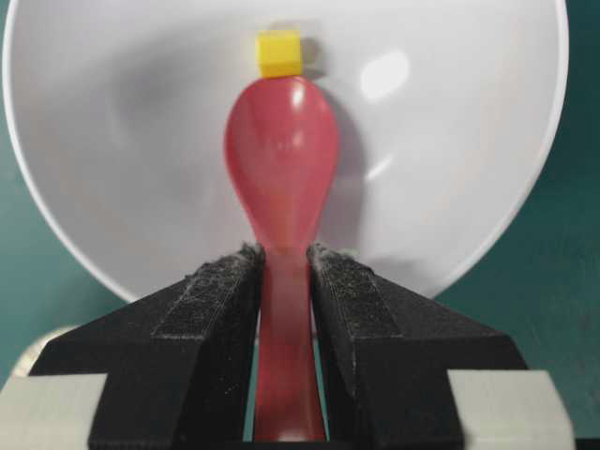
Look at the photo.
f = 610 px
Query: I'm wondering how far the tiny yellow hexagonal prism block located at column 279, row 52 is from the spot at pixel column 361, row 163. Report lengths in mm. Roughly is fine. Number only.
Result: 48
Query: how much farther is the spot at pixel column 67, row 263 compared to the spot at pixel column 431, row 166
Report lengths in mm. Roughly is fine. Number only.
Result: 51
Query: Checking: how far is the tiny yellow hexagonal prism block located at column 279, row 52 from my camera right now? Report lengths in mm. Roughly is fine. Number only.
Result: 210
Query: camera to the spot at pixel column 520, row 39 distance pls
Report lengths in mm. Roughly is fine. Number only.
Result: 170
Query: How far does the spot at pixel column 258, row 14 lie from the point of view of this shot? Report lengths in mm. Roughly is fine. Number only.
Result: 218
